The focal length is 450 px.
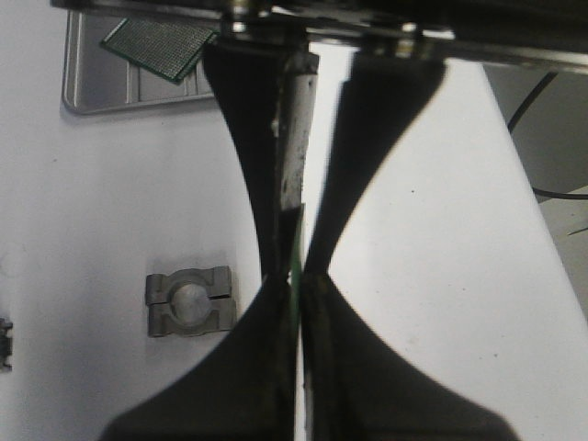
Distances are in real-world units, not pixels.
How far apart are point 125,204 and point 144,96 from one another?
0.298ft

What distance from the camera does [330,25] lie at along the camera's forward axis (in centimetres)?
9.8

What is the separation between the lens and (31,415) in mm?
265

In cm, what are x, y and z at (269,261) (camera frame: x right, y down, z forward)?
(-0.7, 1.8, 12.9)

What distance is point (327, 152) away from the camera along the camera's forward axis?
331mm

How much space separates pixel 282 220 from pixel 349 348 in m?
0.051

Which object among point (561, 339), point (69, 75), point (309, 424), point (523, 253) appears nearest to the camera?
point (309, 424)

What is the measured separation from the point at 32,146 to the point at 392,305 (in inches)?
11.16

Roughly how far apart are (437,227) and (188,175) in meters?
0.178

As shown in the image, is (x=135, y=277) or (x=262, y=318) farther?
(x=135, y=277)

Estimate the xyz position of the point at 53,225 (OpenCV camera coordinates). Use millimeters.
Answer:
(-166, 18, 313)

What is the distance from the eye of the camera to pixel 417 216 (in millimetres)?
309

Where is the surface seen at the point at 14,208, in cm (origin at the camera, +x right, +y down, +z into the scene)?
(-19.7, 0.6, 31.9)

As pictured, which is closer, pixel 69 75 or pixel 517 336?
pixel 517 336

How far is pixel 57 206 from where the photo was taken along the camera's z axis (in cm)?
31.9

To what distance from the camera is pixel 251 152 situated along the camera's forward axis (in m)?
0.115

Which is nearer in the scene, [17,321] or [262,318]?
[262,318]

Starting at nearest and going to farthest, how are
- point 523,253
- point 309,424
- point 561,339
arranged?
1. point 309,424
2. point 561,339
3. point 523,253

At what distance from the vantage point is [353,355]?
7.8 cm

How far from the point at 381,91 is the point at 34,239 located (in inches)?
11.44

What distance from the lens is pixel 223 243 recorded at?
0.999ft

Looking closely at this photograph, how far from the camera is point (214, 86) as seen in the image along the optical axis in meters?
0.110

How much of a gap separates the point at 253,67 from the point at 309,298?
0.055 meters
